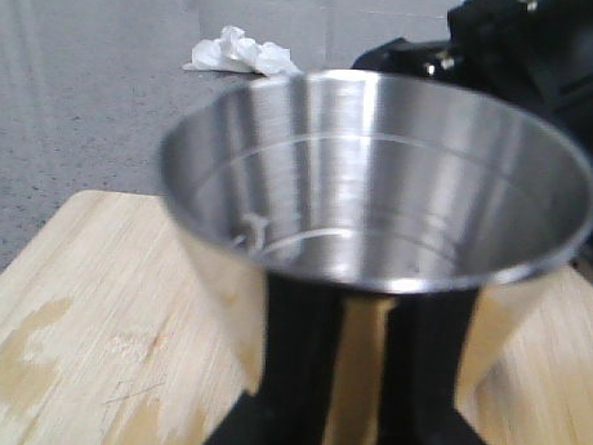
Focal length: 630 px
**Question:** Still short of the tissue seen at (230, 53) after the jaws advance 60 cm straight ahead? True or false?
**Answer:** false

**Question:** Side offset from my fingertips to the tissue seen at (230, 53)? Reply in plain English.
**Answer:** With respect to the gripper tips, the lateral displacement of the tissue seen at (230, 53) is 83 mm to the left.

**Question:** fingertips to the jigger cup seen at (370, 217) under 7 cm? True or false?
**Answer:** true

